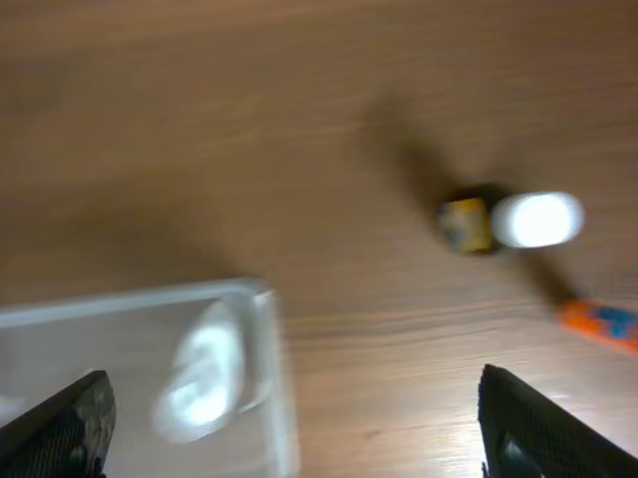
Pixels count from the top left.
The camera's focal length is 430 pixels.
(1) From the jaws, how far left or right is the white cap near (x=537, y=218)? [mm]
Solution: 140 right
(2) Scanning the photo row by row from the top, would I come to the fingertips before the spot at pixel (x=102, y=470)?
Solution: yes
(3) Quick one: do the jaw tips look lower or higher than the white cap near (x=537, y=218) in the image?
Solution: lower
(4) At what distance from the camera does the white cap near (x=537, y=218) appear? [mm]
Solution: 234
